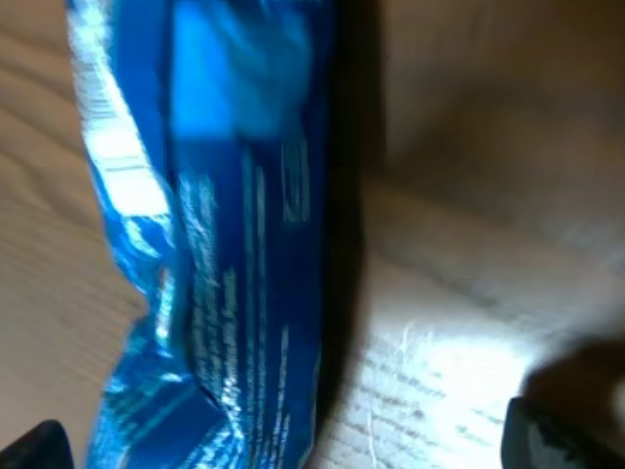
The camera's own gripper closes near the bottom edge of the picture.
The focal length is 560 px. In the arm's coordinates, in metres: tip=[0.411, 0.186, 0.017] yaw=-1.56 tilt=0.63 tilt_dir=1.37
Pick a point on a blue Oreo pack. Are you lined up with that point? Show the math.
Blue Oreo pack: at (201, 21)
Spot straight below the gripper: (317, 417)
Gap right in the picture ~ -0.009 m
Gap up in the picture ~ 0.069 m
Picture right, in the arm's axes = (cos(yaw), sin(yaw)) = (cos(-1.56), sin(-1.56)) = (0.011, -1.000)
Picture up, in the arm's axes = (-sin(yaw), cos(yaw)) = (1.000, 0.011)
Move = gap right * picture right + gap up * picture up = -0.009 * (0.011, -1.000) + 0.069 * (1.000, 0.011) = (0.069, 0.010) m
Goal = tip + move = (0.411, 0.186) + (0.069, 0.010) = (0.480, 0.196) m
Distance to move = sqrt(0.069**2 + 0.010**2) = 0.070 m
Lined up (within 0.02 m)? 0.070 >= 0.02, so no
